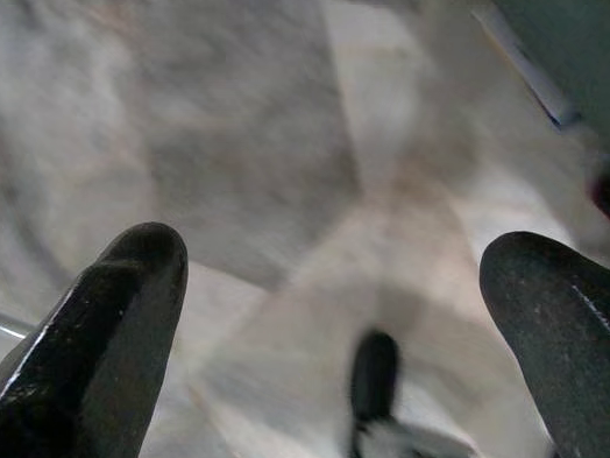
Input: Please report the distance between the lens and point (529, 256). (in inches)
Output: Roughly 3 in.
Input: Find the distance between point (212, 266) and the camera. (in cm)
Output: It's 69 cm away.
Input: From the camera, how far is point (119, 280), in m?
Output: The depth is 0.07 m.
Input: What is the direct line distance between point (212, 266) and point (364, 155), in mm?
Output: That's roughly 275 mm.
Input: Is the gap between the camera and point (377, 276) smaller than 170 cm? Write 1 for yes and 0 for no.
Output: 1
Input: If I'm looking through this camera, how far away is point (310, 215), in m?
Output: I'd estimate 0.69 m.
